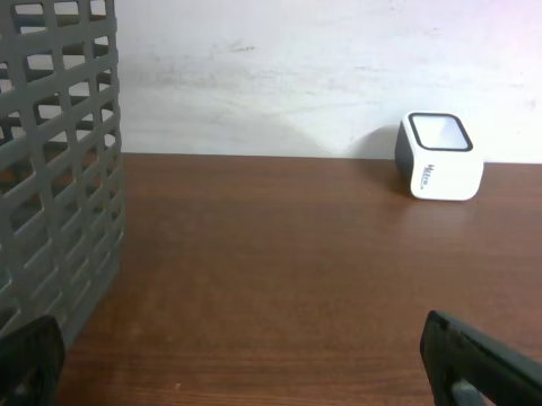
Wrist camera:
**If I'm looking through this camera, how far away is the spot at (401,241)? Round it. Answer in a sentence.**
Relative to the camera, the spot at (401,241) sits at a depth of 43 cm.

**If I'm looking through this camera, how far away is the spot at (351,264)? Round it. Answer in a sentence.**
Relative to the camera, the spot at (351,264) sits at a depth of 39 cm.

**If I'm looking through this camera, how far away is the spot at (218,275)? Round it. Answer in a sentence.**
Relative to the camera, the spot at (218,275) sits at a depth of 37 cm.

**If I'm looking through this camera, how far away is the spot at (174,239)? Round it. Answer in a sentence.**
Relative to the camera, the spot at (174,239) sits at a depth of 41 cm.

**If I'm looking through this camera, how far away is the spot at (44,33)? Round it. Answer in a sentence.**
Relative to the camera, the spot at (44,33) sits at a depth of 18 cm.

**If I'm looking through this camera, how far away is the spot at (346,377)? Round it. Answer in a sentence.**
Relative to the camera, the spot at (346,377) sits at a depth of 28 cm.

